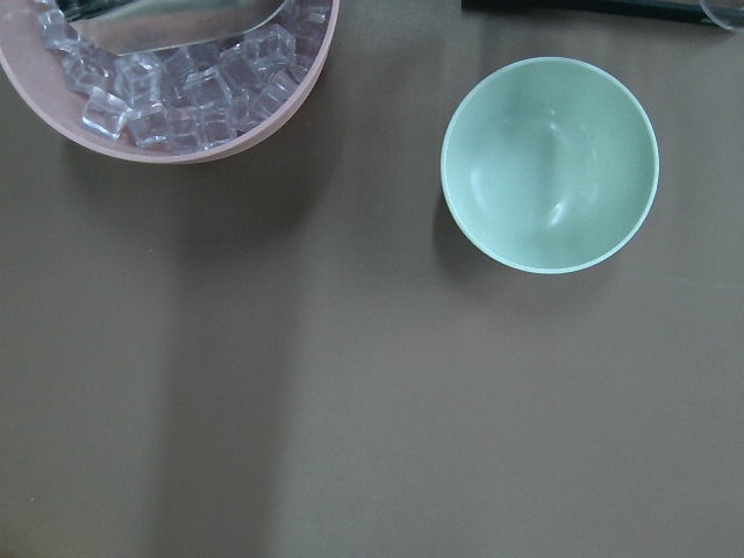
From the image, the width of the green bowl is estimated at 13.5 cm.
